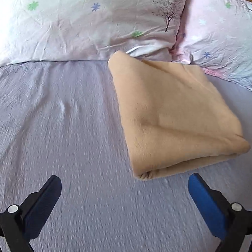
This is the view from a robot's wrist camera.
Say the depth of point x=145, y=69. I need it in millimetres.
238
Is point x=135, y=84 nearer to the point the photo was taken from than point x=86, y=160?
no
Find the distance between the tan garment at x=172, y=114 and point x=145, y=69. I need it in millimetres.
92
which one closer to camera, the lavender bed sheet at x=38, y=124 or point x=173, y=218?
point x=173, y=218
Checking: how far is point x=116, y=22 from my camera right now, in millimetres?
272
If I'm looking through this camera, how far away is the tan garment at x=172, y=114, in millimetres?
196
